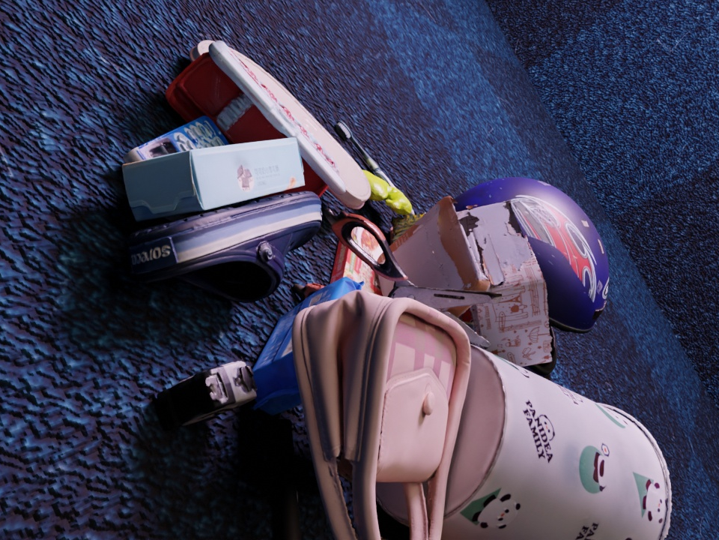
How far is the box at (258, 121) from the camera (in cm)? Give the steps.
Opposite edges: (179, 74), (366, 193)
Physical size ≈ 23.5 cm
Apparent size = √((366 - 179)² + (193 - 74)²) = 222 px
Focal length ≈ 690 px
Depth = focal length × physical size / apparent size = 690 × 23.5 / 222 = 73.0 cm
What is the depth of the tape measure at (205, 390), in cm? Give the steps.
Opposite edges: (157, 415), (252, 374)
Physical size ≈ 8.2 cm
Apparent size = √((252 - 157)² + (415 - 374)²) = 103 px
Depth = focal length × physical size / apparent size = 690 × 8.2 / 103 = 54.9 cm
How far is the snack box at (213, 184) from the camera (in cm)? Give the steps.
Opposite edges: (126, 193), (302, 161)
Physical size ≈ 16.2 cm
Apparent size = √((302 - 126)² + (193 - 161)²) = 179 px
Depth = focal length × physical size / apparent size = 690 × 16.2 / 179 = 62.4 cm
